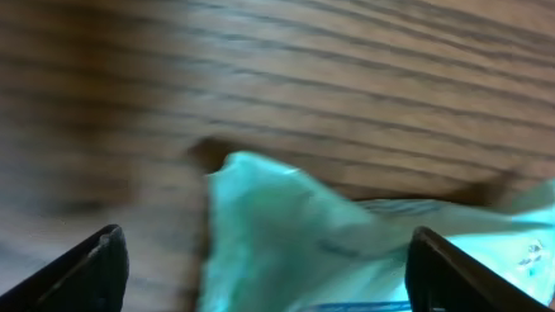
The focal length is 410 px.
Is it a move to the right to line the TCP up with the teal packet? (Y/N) Y
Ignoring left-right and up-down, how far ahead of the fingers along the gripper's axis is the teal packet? roughly 1.4 cm
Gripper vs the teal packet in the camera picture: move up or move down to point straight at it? down
